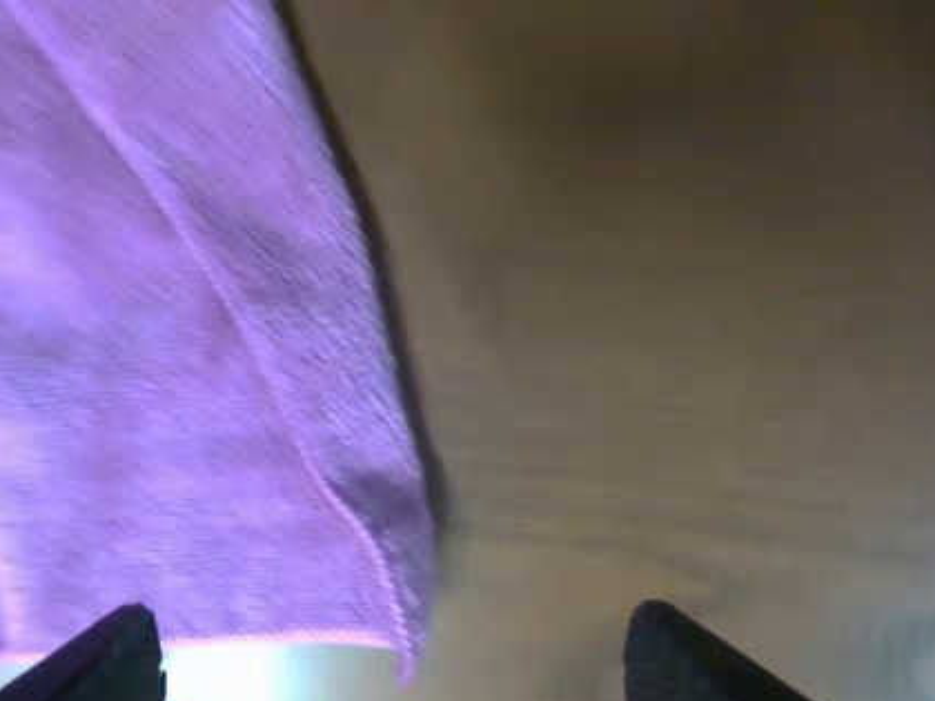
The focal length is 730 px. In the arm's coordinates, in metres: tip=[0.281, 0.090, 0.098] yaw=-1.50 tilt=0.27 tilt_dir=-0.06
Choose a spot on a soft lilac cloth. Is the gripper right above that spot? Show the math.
Soft lilac cloth: at (41, 415)
Where the gripper would land: (370, 456)
Error right in the image ≈ -0.091 m
Error up in the image ≈ 0.011 m
Image right, in the arm's axes = (cos(yaw), sin(yaw)) = (cos(-1.50), sin(-1.50)) = (0.071, -0.997)
Image up, in the arm's axes = (-sin(yaw), cos(yaw)) = (0.997, 0.071)
Move = error right * image right + error up * image up = -0.091 * (0.071, -0.997) + 0.011 * (0.997, 0.071) = (0.005, 0.092) m
Goal = tip + move = (0.281, 0.090) + (0.005, 0.092) = (0.286, 0.182) m
Distance to move = sqrt(0.005^2 + 0.092^2) = 0.092 m
Lined up (within 0.02 m)? 0.092 >= 0.02, so no
